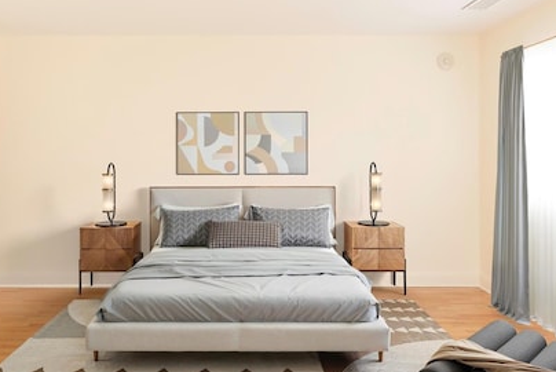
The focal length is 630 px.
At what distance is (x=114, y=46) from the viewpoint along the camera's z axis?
21.0ft

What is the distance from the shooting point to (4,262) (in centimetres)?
649

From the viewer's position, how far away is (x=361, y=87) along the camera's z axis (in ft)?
21.6

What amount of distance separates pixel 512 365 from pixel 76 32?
513 cm

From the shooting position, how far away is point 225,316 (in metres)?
4.09

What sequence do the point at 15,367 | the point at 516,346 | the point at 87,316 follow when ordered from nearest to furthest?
the point at 516,346, the point at 15,367, the point at 87,316

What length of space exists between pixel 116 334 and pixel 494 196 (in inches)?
156

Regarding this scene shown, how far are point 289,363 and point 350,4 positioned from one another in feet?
9.27

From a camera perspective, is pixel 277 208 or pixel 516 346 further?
pixel 277 208

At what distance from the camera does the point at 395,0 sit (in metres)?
5.01

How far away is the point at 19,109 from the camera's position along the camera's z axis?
6.40 m

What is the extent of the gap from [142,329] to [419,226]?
11.6 feet

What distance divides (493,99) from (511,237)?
1441mm

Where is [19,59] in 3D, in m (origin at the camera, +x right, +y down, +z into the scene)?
(-2.68, -1.31, 6.37)

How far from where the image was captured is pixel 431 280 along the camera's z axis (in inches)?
264

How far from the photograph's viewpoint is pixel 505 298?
18.7ft

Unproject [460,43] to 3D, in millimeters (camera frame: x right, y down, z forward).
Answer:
(1887, -1482, 6588)

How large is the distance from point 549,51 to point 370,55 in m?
1.90

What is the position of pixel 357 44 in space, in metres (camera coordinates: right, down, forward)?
(0.82, -1.47, 6.54)

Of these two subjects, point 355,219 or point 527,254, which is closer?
point 527,254

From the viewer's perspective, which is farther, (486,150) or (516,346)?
(486,150)

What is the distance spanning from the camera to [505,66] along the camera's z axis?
5.77m

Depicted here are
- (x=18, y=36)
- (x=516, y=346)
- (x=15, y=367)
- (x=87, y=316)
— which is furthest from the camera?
(x=18, y=36)
